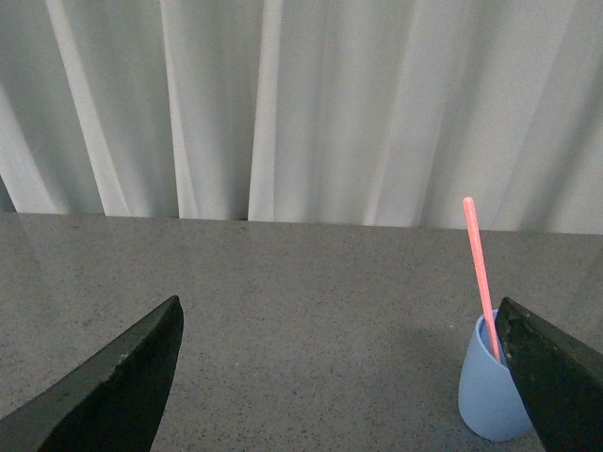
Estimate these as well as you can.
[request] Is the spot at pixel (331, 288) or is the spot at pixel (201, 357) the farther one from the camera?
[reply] The spot at pixel (331, 288).
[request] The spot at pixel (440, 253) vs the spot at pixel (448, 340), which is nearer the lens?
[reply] The spot at pixel (448, 340).
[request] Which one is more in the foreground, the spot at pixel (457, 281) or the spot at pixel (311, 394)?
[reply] The spot at pixel (311, 394).
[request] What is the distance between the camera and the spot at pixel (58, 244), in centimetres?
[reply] Roughly 59.4 centimetres.
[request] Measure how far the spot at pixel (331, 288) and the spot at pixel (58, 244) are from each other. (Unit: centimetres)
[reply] Roughly 43.8 centimetres.
